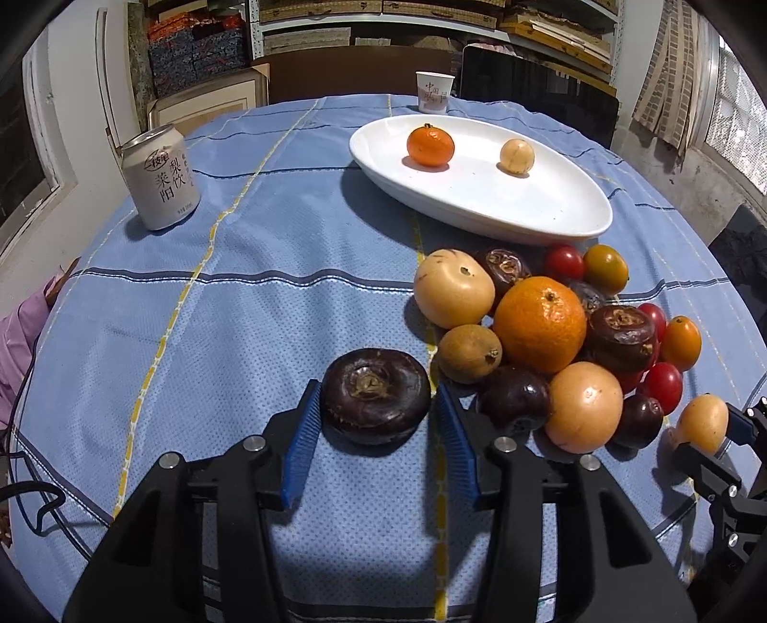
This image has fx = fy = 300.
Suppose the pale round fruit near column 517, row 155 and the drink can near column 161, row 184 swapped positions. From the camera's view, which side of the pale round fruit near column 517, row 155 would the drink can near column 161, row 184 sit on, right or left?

Right

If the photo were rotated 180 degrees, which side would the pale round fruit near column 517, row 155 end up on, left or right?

Left

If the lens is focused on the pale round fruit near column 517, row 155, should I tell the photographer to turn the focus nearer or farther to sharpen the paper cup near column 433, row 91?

Farther

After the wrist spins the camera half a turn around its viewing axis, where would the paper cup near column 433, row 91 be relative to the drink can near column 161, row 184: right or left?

Left

